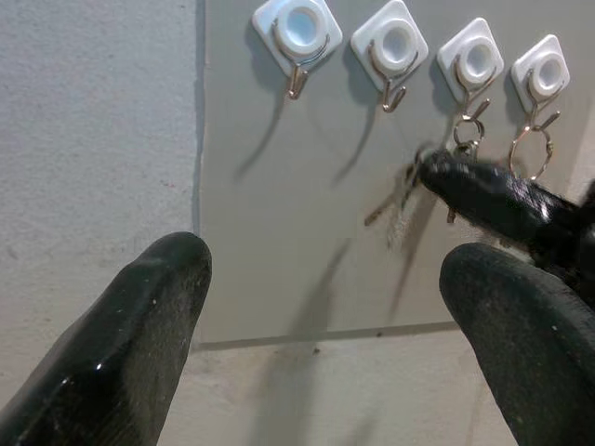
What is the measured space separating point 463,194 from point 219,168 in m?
0.14

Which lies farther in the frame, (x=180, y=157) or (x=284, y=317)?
(x=284, y=317)

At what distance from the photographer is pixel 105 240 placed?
227 mm

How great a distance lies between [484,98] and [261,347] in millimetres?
240

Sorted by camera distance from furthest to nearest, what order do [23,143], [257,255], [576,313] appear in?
[257,255]
[23,143]
[576,313]

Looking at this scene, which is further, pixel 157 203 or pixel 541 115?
pixel 541 115

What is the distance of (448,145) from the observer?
0.885ft

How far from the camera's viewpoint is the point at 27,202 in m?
0.21

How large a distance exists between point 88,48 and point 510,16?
26.4cm

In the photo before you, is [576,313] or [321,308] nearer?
[576,313]

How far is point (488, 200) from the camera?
187mm

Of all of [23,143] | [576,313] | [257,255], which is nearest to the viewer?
[576,313]

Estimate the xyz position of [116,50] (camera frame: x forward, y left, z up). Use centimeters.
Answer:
(20.0, 9.9, 9.2)

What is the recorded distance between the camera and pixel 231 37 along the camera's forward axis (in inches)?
8.34

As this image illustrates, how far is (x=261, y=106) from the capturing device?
0.746 ft

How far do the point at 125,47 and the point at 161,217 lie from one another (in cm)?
9.6

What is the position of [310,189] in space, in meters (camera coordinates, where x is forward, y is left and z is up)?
(0.251, -0.006, 0.023)

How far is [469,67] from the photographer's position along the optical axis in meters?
0.25

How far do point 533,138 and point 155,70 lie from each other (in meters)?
0.27

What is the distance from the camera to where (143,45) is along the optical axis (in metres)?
0.20

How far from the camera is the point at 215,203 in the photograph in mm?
237

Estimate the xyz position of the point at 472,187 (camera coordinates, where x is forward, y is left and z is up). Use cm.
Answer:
(19.2, -8.7, 1.9)

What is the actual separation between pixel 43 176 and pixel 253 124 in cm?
12.1
